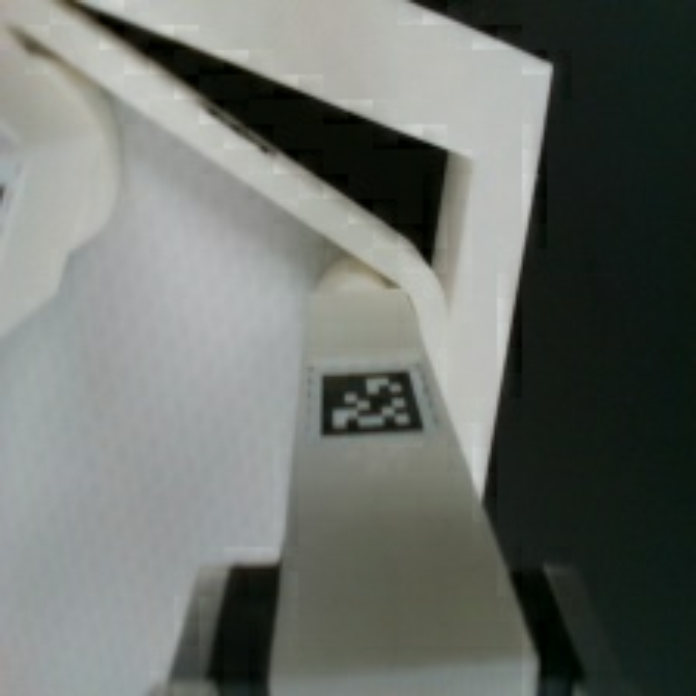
closer one? the spot at (657, 448) / the spot at (371, 150)
(A) the spot at (657, 448) (B) the spot at (371, 150)
(B) the spot at (371, 150)
Roughly how much farther back than the spot at (169, 97) is the spot at (271, 548)?
(A) 49mm (B) 106mm
(A) 49mm
So how far away from us is the spot at (365, 60) in this picture?
(A) 145mm (B) 225mm
(A) 145mm
